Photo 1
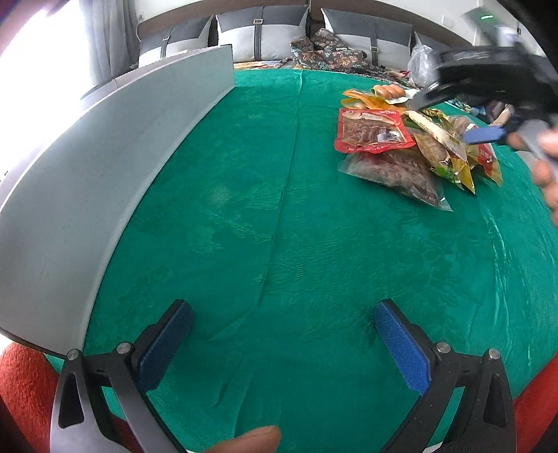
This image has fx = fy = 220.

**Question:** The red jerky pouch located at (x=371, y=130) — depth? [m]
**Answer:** Around 0.175 meters.

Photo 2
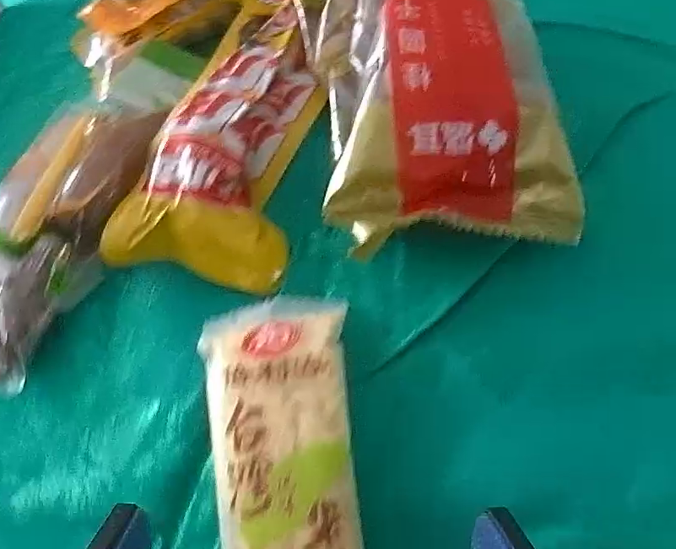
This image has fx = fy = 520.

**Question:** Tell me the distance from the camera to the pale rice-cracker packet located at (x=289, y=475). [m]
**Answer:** That's 0.113 meters.

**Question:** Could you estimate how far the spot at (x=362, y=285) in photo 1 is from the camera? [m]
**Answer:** Its depth is about 0.116 meters.

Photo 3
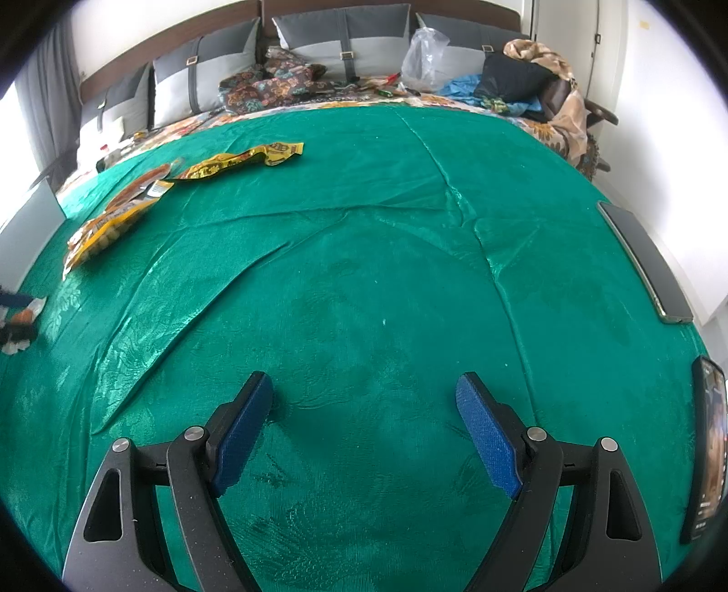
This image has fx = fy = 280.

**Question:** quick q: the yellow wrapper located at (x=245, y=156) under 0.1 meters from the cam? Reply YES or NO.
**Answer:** NO

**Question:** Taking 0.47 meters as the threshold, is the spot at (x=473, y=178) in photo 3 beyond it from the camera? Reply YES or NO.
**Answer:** NO

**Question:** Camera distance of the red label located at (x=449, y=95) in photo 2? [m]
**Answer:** About 0.123 meters from the camera.

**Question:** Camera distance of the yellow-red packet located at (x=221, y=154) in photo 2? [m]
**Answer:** 0.153 meters, roughly.

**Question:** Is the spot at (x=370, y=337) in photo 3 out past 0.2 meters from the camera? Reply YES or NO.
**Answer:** NO

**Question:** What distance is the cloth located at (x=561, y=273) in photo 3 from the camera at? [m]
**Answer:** It's roughly 0.155 meters from the lens.

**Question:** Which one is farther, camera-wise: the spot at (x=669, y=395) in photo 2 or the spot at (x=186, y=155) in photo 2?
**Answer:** It's the spot at (x=186, y=155) in photo 2.

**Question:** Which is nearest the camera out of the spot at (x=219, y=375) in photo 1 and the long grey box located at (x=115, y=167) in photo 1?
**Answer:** Going with the spot at (x=219, y=375) in photo 1.

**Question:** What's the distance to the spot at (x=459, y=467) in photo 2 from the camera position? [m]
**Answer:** It's roughly 0.123 meters from the lens.

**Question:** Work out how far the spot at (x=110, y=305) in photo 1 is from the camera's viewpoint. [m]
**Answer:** About 0.106 meters from the camera.

